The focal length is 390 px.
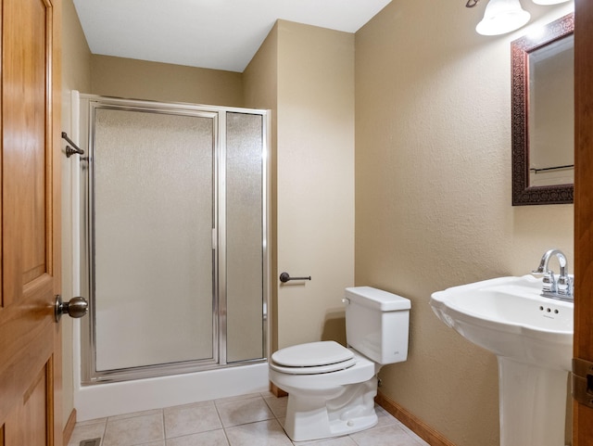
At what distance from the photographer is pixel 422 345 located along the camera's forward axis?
6.93ft

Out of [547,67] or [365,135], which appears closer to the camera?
[547,67]

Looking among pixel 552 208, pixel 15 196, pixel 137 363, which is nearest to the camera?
pixel 15 196

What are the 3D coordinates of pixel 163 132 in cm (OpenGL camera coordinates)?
(-87, 59, -254)

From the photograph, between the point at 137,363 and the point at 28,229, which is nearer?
the point at 28,229

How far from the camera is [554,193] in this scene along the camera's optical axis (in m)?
1.44

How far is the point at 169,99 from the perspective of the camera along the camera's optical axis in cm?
339

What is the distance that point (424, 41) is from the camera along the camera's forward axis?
2.08 m

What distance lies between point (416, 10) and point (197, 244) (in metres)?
1.93

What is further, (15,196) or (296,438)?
(296,438)

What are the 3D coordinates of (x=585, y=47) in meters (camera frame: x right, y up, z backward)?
(0.37, 0.22, -0.49)

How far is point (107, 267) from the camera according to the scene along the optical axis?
2424mm

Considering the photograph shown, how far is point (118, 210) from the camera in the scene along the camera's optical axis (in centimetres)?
244

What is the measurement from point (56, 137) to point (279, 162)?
5.44 feet

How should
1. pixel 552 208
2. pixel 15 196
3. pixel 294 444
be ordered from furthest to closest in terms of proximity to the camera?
pixel 294 444 > pixel 552 208 > pixel 15 196

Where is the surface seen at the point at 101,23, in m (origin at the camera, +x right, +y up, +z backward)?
(-1.33, 1.36, -2.65)

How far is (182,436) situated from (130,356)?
0.63 meters

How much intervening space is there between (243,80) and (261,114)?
1028 mm

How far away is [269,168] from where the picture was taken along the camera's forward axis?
273 centimetres

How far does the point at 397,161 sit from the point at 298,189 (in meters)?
0.68

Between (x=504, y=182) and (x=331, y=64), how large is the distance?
5.08 ft

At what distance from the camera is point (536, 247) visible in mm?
1516

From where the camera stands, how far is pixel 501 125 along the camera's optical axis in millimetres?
1669
